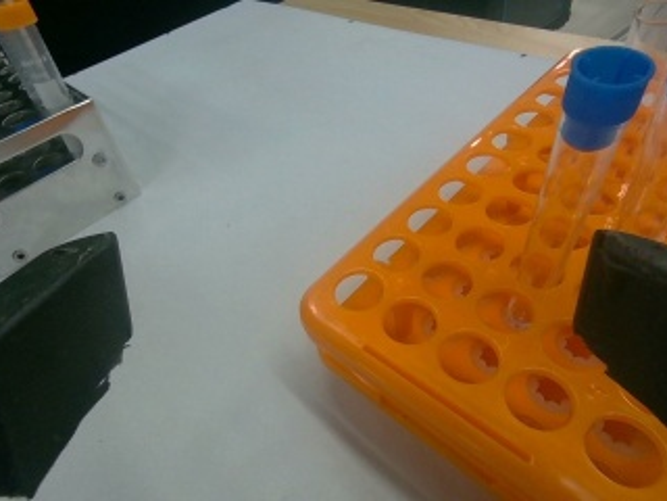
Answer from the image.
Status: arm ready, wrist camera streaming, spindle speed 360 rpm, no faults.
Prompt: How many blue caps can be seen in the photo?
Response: There is one blue cap.

Prompt: How much extra distance from the camera does the spot at pixel column 267, row 387 have compared with the orange rack at column 459, row 345 (inches)? No need to be exact.
Response: 2 in

Prompt: Any idea how far the spot at pixel column 330, row 38 is from the spot at pixel column 267, row 387 (inches)? No need to be exact.
Response: 15 in

Prompt: Estimate the true distance between the spot at pixel column 301, row 165 and the orange rack at column 459, row 345. (Unit: inches) No need to be exact.
Response: 8 in

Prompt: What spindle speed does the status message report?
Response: The reported spindle speed is 360 rpm.

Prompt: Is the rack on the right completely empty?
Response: No, it holds a tube.

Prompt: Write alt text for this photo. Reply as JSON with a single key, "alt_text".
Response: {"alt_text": "Dark gripper fingers above a white surface, with a capped clear tube in an orange rack on the right and part of a metal rack on the left."}

